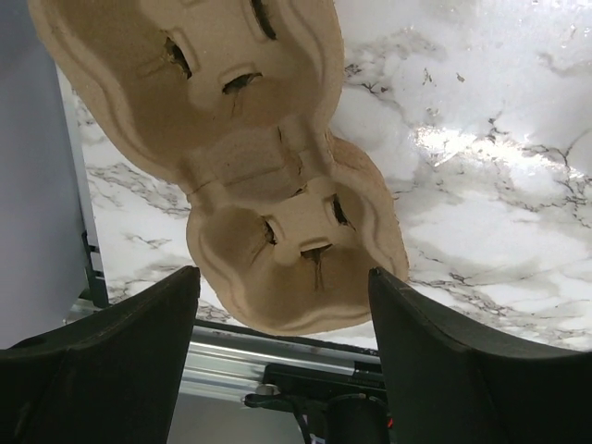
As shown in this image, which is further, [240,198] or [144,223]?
[144,223]

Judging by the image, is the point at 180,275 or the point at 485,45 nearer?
the point at 180,275

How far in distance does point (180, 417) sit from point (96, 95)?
417mm

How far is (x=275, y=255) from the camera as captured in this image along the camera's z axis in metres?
0.235

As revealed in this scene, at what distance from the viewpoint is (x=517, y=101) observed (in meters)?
0.202

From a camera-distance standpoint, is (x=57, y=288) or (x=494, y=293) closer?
(x=494, y=293)

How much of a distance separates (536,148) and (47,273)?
36.4 centimetres

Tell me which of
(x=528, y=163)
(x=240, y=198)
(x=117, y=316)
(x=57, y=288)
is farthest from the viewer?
(x=57, y=288)

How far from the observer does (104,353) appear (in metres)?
0.075

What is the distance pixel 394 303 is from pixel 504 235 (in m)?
0.188

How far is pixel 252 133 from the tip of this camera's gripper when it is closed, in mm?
59

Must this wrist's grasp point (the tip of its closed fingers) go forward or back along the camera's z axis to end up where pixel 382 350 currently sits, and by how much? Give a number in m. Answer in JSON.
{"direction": "back", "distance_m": 0.025}

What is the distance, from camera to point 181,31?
0.166m

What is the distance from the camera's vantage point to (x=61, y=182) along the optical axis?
0.881 feet

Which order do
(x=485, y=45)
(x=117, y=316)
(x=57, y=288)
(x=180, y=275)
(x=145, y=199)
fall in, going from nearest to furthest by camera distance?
(x=117, y=316), (x=180, y=275), (x=485, y=45), (x=145, y=199), (x=57, y=288)

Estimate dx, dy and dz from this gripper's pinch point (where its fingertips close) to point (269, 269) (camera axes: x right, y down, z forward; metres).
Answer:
(-0.012, 0.009, 0.080)

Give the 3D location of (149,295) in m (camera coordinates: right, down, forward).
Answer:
(-0.044, 0.020, 0.107)

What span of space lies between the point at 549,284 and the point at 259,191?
24.9cm

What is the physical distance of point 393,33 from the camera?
0.187 m

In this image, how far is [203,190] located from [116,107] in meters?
0.051

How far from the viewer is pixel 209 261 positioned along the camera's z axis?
192 mm

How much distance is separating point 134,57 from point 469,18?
162mm

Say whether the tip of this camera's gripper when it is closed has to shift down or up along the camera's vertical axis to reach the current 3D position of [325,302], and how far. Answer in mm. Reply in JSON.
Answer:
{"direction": "down", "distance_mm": 25}

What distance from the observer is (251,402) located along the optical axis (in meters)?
0.391

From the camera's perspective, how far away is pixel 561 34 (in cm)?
18.2

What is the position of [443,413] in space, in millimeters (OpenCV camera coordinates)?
(30, 38, 73)

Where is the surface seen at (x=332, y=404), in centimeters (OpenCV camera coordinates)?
(3.4, 17.6, 35.7)
